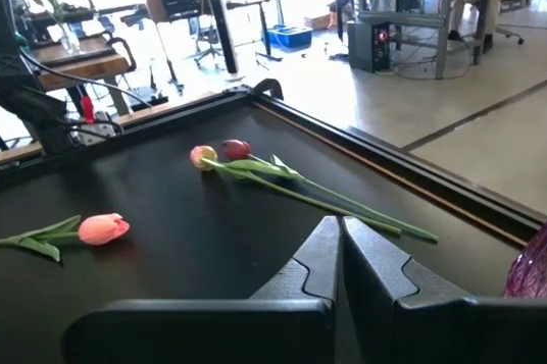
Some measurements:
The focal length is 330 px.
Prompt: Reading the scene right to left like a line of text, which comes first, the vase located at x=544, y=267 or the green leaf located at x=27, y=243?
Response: the vase

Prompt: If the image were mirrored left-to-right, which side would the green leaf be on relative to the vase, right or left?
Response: right

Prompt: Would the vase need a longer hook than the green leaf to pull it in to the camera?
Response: no

